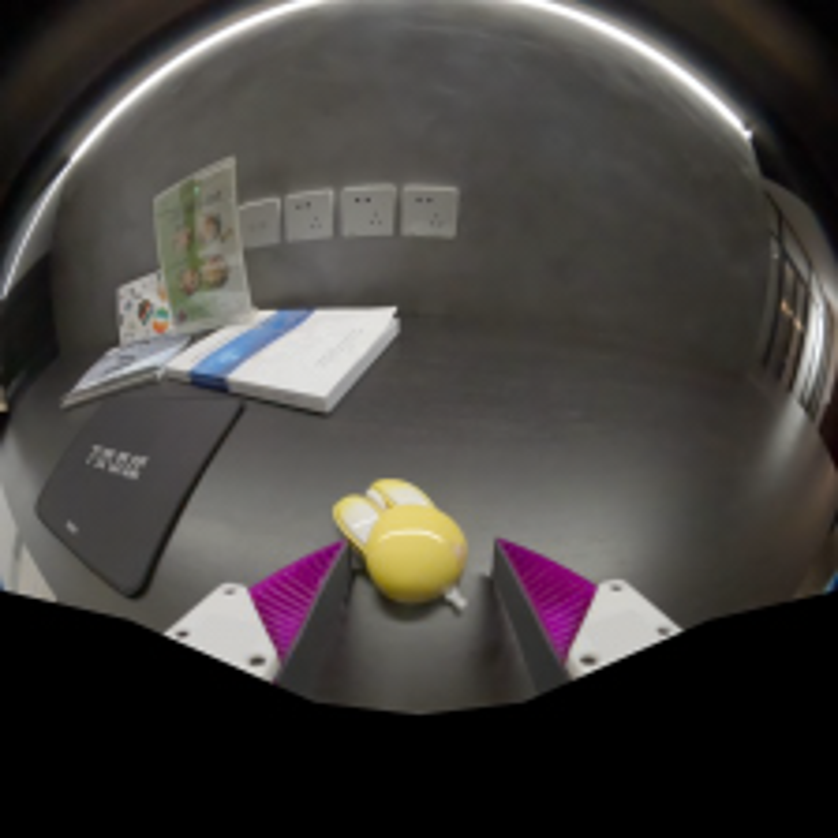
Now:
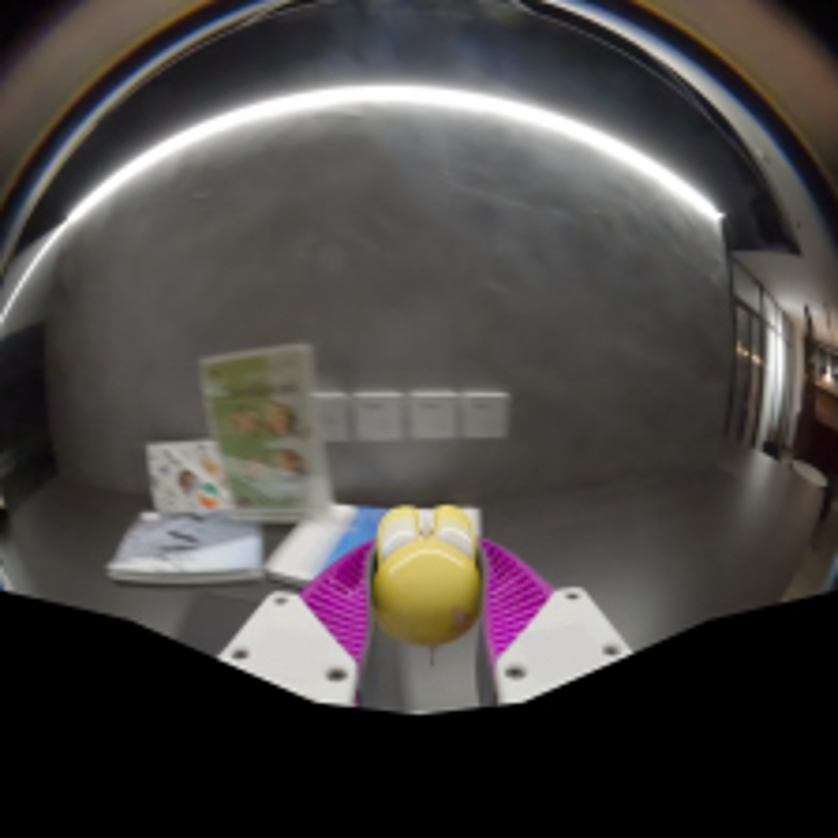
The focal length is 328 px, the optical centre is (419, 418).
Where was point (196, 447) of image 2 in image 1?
[154, 278]
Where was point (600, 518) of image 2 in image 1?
[575, 359]
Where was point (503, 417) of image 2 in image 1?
[450, 214]
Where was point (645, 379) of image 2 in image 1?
[652, 219]
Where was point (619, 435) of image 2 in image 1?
[616, 273]
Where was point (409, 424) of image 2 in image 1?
[342, 221]
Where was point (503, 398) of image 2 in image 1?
[451, 193]
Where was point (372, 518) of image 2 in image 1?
[287, 318]
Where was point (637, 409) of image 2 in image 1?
[642, 250]
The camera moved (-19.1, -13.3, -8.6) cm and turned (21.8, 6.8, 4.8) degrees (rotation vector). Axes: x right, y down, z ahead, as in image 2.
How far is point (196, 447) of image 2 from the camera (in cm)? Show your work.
Match in image 1: (154, 278)
Lens distortion: too large to triangulate
Depth by eye ≈ 55.9 cm
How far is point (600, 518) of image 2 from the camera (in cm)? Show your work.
Match in image 1: (575, 359)
Lens distortion: too large to triangulate
Depth by eye ≈ 58.4 cm
